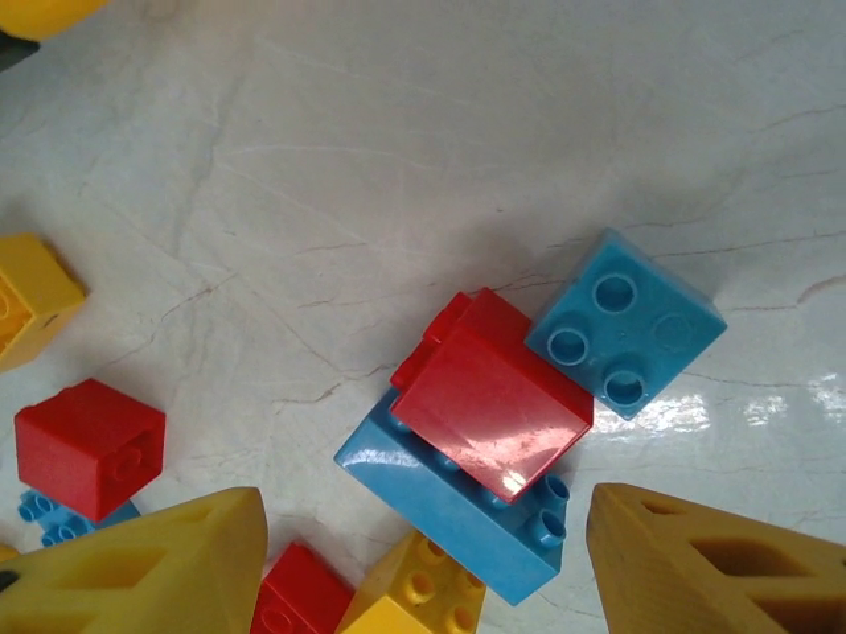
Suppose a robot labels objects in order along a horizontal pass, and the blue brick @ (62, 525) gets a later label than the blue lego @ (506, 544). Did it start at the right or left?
Right

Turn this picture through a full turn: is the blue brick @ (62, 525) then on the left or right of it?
Left

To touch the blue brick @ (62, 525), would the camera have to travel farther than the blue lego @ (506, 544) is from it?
Yes

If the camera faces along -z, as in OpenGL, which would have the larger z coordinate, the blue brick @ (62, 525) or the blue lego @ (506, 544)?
The blue lego

